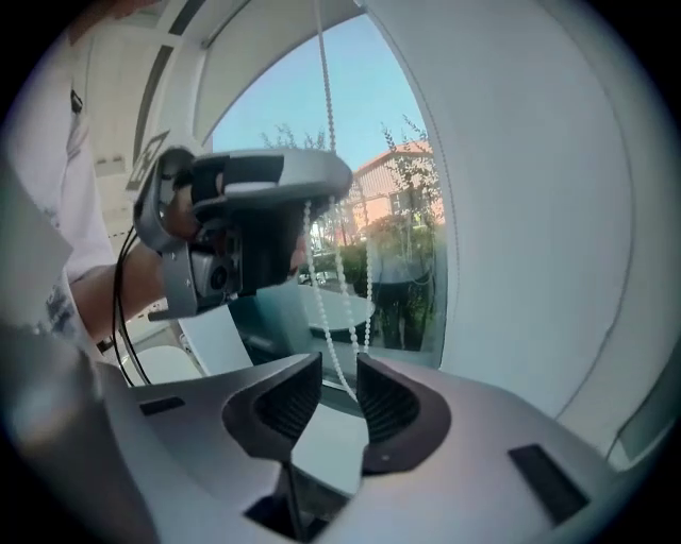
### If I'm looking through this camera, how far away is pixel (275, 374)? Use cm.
6.8 centimetres.

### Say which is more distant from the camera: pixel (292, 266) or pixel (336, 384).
Pixel (336, 384).

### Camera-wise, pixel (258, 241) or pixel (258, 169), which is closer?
Pixel (258, 169).

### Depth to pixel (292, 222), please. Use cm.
12.7 centimetres.

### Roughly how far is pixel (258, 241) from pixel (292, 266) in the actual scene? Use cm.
3.7 centimetres.

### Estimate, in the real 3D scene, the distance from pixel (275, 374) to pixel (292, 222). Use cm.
10.9 centimetres.

